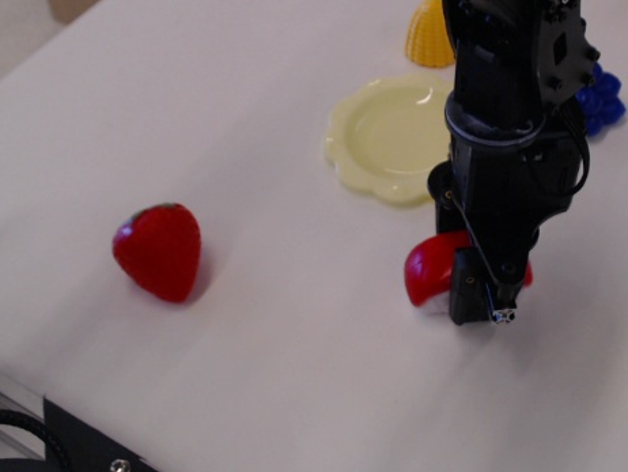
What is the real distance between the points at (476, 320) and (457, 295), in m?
0.026
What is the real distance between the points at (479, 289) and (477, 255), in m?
0.015
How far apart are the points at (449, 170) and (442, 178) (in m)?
0.005
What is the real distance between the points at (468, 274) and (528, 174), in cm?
4.8
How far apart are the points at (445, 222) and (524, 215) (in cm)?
6.2
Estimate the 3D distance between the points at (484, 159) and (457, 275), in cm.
6.2
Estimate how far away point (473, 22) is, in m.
0.318
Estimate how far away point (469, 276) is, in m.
0.343
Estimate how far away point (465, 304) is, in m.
0.358
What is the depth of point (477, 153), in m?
0.321
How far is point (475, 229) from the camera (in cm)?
34.0
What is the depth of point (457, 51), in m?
0.319
